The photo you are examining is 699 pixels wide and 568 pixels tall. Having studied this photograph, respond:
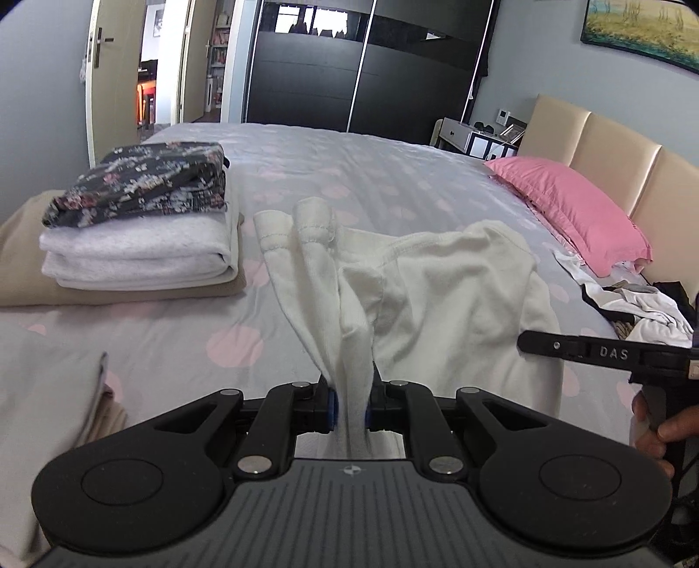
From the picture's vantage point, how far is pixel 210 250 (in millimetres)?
351

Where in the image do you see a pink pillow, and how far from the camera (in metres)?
(572, 210), 0.945 metres

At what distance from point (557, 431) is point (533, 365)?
0.489ft

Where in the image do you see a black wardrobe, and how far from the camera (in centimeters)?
(363, 66), 193.1 centimeters

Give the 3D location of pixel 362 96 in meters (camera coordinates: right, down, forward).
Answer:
(0.075, -1.460, 2.082)

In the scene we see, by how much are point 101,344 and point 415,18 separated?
259.0 cm

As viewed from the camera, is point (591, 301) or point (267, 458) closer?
point (267, 458)

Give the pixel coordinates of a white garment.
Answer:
(437, 289)

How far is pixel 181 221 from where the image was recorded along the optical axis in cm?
34.6

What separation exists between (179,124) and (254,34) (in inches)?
42.97

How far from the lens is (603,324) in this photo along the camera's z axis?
60.4 centimetres

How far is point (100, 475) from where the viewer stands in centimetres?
4.5

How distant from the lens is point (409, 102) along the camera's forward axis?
214.1 centimetres

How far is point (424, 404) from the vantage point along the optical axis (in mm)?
88

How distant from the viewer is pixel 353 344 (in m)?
0.133

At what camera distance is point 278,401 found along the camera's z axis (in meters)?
0.091

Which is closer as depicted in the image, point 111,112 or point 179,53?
point 111,112

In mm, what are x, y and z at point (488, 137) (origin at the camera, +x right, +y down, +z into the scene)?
(816, -949, 1683)

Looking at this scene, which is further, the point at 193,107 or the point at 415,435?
the point at 193,107

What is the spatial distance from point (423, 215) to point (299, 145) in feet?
1.947
